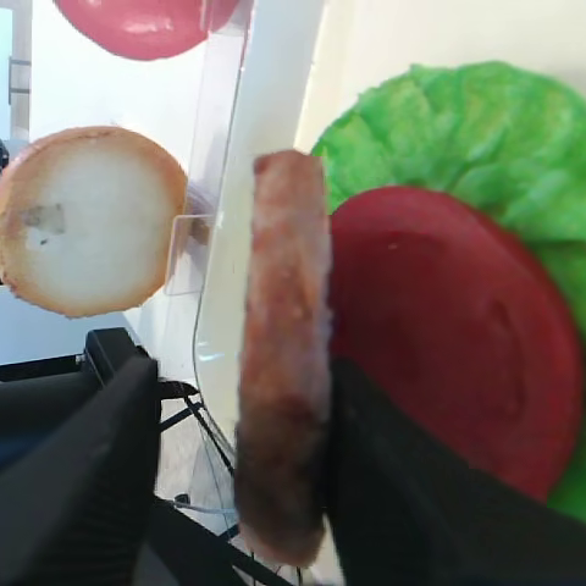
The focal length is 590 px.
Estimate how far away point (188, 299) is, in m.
0.333
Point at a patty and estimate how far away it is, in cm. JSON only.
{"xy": [283, 354], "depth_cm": 10.5}
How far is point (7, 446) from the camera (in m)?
0.400
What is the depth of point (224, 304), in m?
0.260
